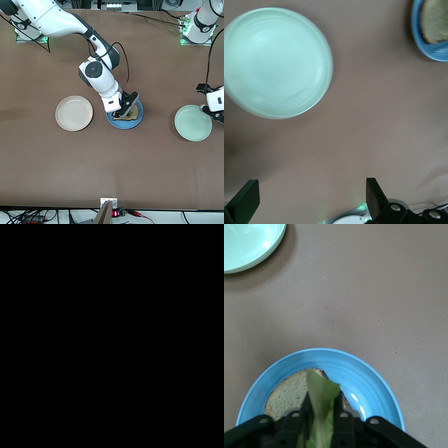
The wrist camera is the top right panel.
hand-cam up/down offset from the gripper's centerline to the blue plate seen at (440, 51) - Up 17.8 cm.
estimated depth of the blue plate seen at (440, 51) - 39.0 cm.
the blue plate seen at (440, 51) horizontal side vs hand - Right.
